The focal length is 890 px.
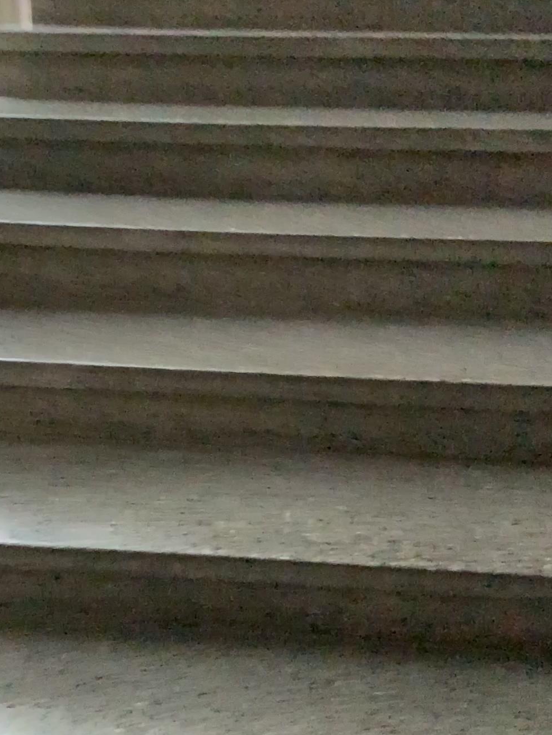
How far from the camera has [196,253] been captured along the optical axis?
5.64ft

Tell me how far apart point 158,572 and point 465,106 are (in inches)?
54.3

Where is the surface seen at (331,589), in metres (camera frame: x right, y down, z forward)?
(0.08, 0.32, 1.27)

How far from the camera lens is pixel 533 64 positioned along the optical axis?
219cm

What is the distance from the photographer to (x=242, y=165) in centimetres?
199

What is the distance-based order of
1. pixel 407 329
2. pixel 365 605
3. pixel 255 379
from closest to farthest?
pixel 365 605, pixel 255 379, pixel 407 329

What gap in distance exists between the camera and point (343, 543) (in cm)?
128

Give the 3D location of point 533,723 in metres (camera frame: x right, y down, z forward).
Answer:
(0.34, 0.47, 1.17)

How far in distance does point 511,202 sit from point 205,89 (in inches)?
32.9

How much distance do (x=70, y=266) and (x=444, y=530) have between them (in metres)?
0.89

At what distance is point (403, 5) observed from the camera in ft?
7.74

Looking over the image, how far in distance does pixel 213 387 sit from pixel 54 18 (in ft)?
4.85

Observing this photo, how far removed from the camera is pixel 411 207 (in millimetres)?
1851

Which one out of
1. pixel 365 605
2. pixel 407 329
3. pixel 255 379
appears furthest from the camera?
pixel 407 329

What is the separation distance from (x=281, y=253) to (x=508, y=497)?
0.62 m

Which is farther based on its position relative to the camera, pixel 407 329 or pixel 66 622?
pixel 407 329

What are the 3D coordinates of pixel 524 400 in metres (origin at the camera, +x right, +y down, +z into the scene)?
(0.40, 0.05, 1.46)

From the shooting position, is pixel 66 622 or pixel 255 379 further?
pixel 255 379

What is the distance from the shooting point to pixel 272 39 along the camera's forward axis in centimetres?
235

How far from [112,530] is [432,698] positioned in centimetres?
50

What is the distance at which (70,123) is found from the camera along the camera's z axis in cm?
211

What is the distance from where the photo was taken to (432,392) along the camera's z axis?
1.46 metres
